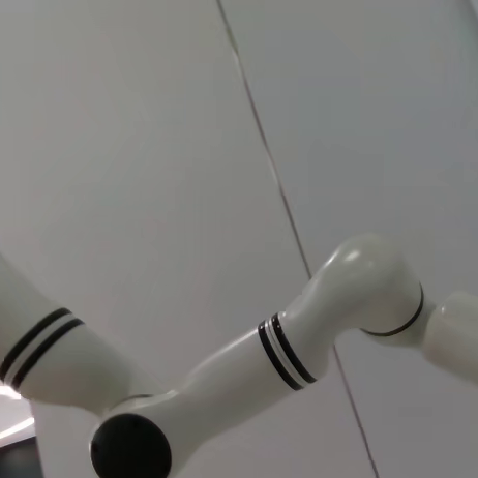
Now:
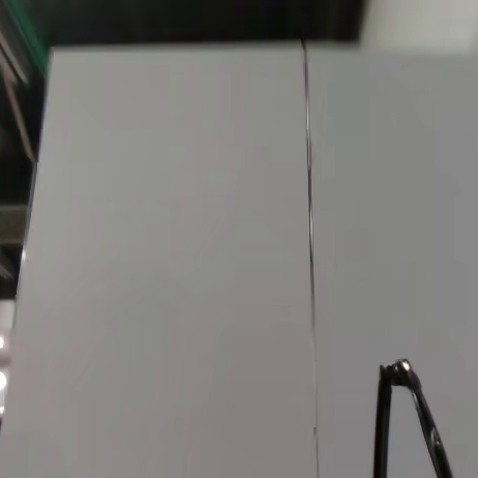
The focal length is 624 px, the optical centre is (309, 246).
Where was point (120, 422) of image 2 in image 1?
[135, 307]
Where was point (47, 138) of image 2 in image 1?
out of view
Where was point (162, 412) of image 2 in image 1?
[170, 288]
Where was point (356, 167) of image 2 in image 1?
[274, 29]
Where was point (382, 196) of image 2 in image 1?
[306, 49]
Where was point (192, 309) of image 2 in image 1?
[166, 195]
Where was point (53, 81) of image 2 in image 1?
out of view
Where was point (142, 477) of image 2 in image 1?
[171, 345]
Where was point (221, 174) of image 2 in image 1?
[151, 67]
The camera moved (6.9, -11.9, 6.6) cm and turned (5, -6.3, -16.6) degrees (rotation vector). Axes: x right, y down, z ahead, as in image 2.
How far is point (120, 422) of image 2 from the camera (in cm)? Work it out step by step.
Match in image 1: (135, 307)
Lens distortion: small
Without the rotation = (135, 307) rotated by (-5, 6.3, 16.6) degrees = (187, 318)
Parallax in y = 318 - 422 = -104 px
Pixels from centre = 318 - 246 = 72 px
Depth = (focal length * move down - pixels from centre * move ahead) / parallax = (624 * (-11.9) - 72 * 6.6) / (-104) = (-7425.6 - 475.2) / (-104) = -7900.8 / (-104) = 76.0 cm
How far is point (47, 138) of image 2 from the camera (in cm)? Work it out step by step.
Match in image 1: out of view, so can't triangulate
Depth: about 90.5 cm
